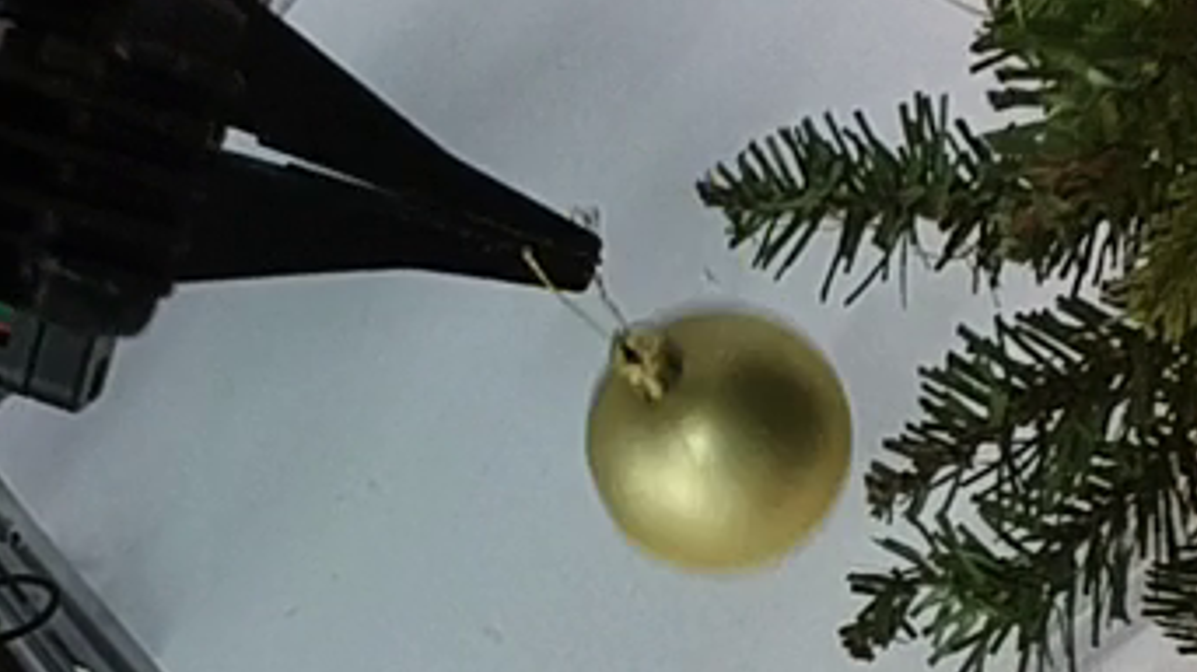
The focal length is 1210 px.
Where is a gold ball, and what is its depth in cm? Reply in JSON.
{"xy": [722, 439], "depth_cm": 23.1}
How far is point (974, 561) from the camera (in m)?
0.193
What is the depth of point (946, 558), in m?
0.203
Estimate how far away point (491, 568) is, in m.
0.462
